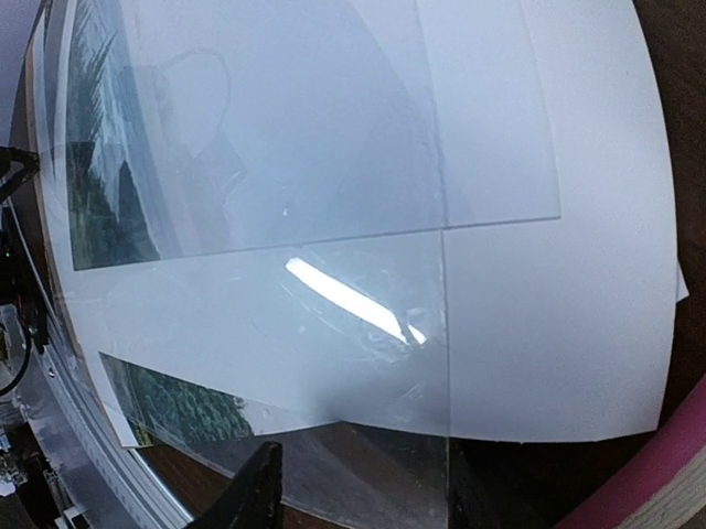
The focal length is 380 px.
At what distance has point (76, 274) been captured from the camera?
19.4 cm

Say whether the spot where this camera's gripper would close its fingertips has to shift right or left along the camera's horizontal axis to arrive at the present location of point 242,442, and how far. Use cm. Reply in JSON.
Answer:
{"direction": "left", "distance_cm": 4.7}

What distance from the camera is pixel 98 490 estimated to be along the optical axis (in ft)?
0.955

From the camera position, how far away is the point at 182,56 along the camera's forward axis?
0.391ft

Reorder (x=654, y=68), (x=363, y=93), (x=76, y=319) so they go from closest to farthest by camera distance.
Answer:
(x=654, y=68), (x=363, y=93), (x=76, y=319)

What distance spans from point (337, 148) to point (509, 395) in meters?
0.075

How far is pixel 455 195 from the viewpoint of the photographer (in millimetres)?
81

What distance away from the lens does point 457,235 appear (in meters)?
0.081

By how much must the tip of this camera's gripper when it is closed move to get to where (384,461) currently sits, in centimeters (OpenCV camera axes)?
(0.6, 0.4, 0.7)

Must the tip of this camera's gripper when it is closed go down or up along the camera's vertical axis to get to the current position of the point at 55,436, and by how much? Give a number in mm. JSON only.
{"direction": "down", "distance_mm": 187}

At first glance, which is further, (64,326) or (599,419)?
(64,326)

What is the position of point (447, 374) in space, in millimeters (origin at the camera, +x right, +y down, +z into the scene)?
(22, 27, 87)

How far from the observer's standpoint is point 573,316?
72mm

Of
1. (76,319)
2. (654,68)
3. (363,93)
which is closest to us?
(654,68)

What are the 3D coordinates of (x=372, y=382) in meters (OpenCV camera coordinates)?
(0.004, 0.032, 0.097)

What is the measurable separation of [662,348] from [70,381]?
38.0 cm

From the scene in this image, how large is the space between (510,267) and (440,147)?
31 millimetres

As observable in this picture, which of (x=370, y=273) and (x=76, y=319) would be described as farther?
(x=76, y=319)

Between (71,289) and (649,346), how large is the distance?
29.7cm

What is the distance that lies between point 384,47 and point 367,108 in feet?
0.055

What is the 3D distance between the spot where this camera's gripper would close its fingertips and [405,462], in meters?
0.013

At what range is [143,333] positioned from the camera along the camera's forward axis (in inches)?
6.02

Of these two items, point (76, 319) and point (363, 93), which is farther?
point (76, 319)

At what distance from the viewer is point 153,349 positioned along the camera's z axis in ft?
0.494

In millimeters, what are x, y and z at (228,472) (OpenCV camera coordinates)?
(-57, 93, 141)

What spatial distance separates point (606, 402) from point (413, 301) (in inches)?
2.14

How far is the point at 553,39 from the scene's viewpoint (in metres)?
0.064
